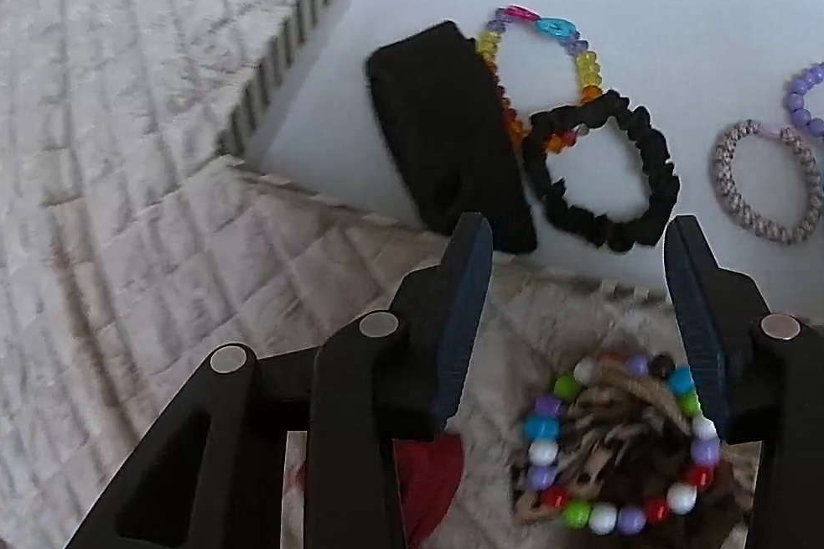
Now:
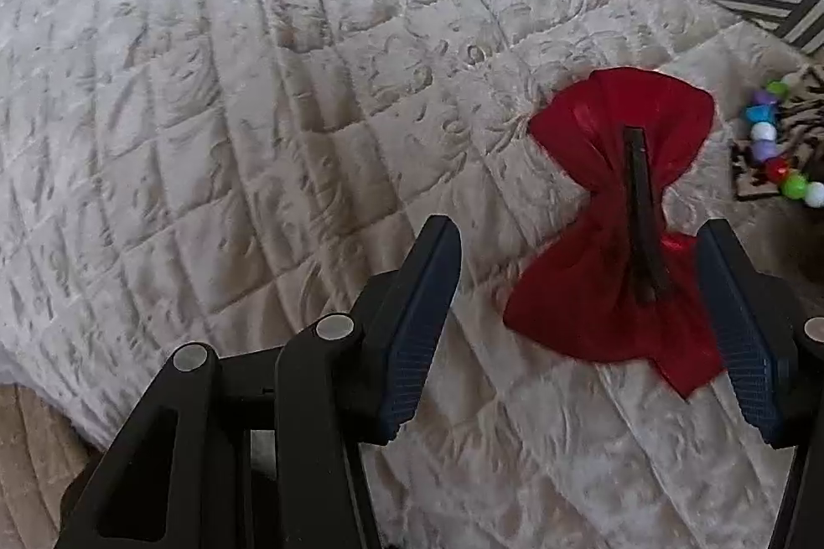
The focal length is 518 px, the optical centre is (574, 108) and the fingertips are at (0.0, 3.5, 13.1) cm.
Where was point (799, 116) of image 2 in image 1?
[593, 417]
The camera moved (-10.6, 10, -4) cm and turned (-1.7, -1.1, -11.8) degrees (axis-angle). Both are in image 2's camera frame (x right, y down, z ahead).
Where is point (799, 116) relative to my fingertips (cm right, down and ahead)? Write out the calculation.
In image 1: (593, 417)
Lens distortion: too large to triangulate
Depth by eye ≈ 19.6 cm
Right of the camera ≈ 9.1 cm
Down from the camera ≈ 0.3 cm
From the fingertips = (right, down, depth) − fingertips = (9.1, 0.3, 19.6) − (0.0, 3.5, 13.1) = (9.1, -3.2, 6.5) cm
Would the fingertips close on that exact spot? no
